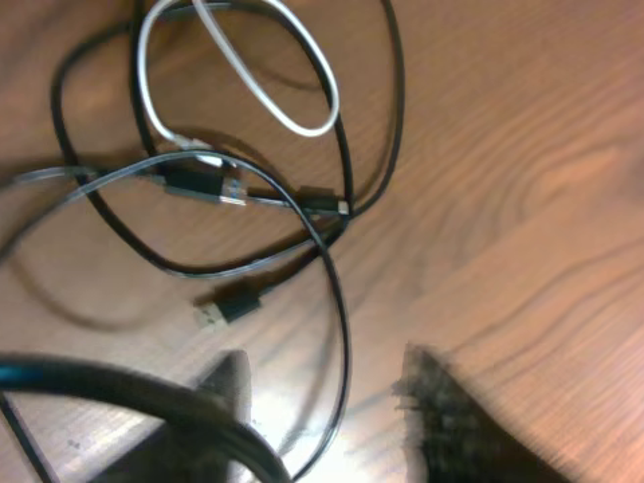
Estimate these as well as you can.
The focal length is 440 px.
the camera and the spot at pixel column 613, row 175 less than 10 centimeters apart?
No.
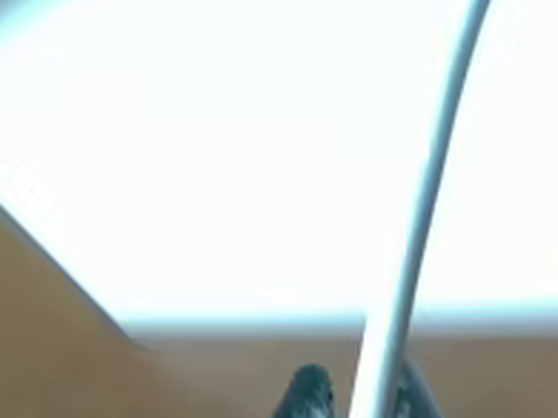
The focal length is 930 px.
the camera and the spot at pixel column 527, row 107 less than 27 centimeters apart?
No.
